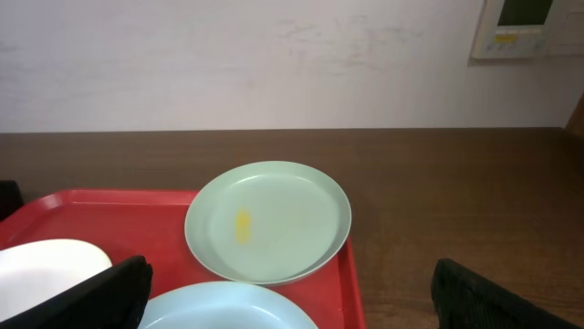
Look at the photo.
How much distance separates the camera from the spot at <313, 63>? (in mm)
It's 558 mm away.
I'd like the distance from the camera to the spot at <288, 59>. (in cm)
Around 56 cm.
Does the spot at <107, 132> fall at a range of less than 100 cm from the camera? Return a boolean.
True
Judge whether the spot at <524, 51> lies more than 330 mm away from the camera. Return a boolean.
True
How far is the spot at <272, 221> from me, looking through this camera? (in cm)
35 cm, roughly.
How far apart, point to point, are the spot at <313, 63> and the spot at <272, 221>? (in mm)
About 336 mm, straight-line.
